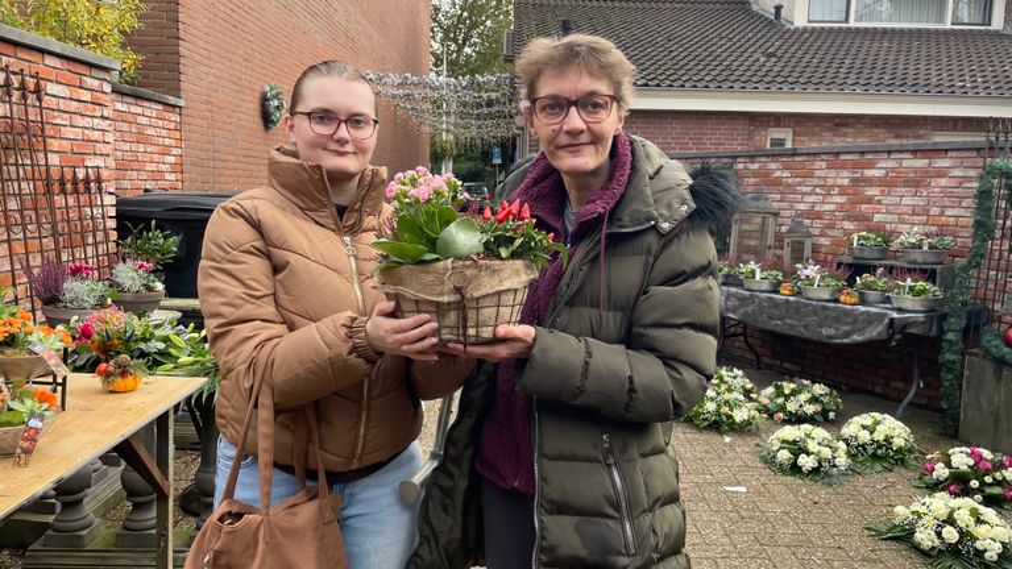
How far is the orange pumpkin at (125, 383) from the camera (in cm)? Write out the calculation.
Edges: (104, 387), (143, 381)
True size ≈ 14.8 cm
Apparent size = √((143 - 104)² + (387 - 381)²) = 39 px
Focal length ≈ 720 px
Distance = focal length · true size / apparent size = 720 · 14.8 / 39 = 273.2 cm
